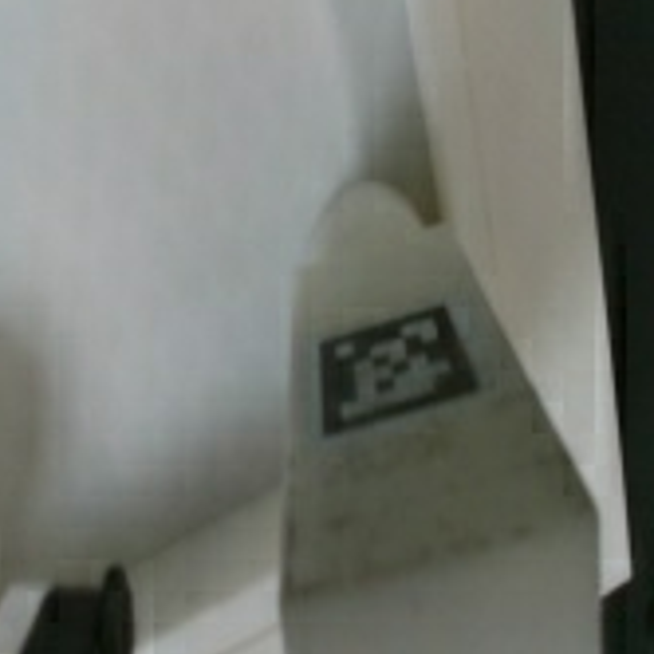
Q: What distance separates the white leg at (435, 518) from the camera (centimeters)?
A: Roughly 6.4 centimeters
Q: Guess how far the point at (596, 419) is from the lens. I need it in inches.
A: Roughly 5.1 inches
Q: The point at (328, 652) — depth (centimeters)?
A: Roughly 6.1 centimeters
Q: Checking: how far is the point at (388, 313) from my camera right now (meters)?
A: Roughly 0.100 meters
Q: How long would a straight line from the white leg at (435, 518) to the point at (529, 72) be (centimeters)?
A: Roughly 7.1 centimeters
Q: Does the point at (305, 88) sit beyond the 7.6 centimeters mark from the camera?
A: Yes
